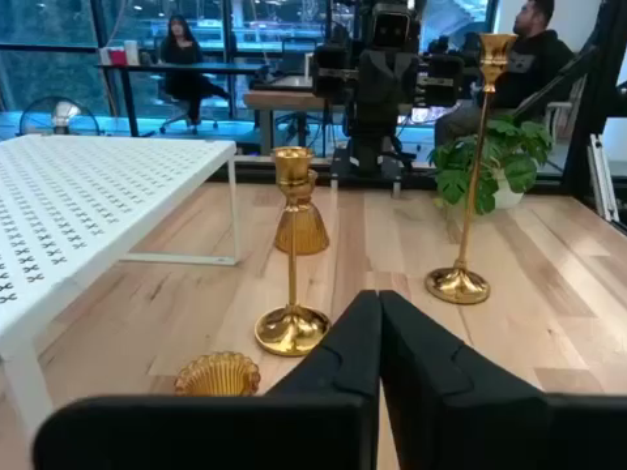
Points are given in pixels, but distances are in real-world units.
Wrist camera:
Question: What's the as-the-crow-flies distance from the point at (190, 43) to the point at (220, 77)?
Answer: Around 0.31 m

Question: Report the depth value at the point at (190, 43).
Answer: Around 3.24 m

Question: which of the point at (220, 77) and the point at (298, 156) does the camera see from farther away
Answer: The point at (220, 77)

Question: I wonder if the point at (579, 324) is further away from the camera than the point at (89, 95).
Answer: No

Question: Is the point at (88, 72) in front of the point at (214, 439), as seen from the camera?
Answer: No

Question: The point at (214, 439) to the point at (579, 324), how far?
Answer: Around 0.45 m

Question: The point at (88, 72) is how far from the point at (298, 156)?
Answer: Around 4.01 m

